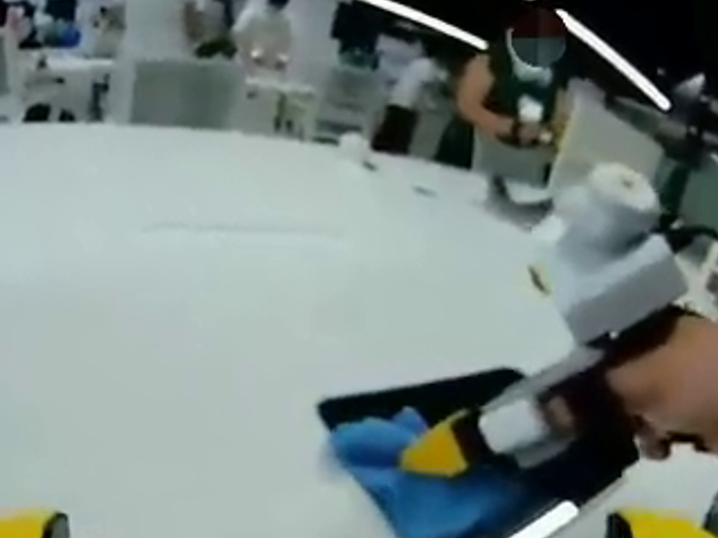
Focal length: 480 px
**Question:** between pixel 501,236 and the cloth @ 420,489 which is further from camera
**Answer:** pixel 501,236

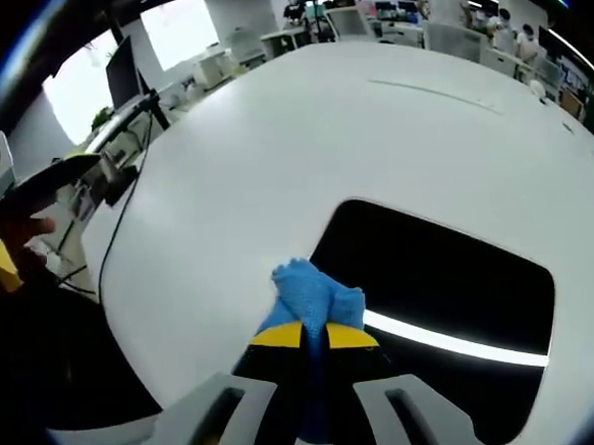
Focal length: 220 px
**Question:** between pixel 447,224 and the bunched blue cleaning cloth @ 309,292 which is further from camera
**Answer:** pixel 447,224

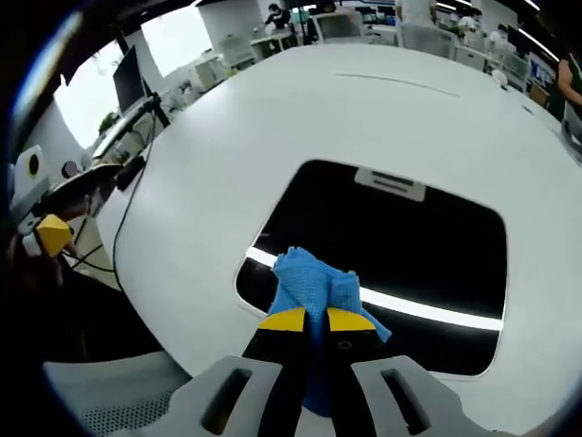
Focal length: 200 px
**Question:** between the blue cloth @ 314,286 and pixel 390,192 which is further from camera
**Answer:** pixel 390,192

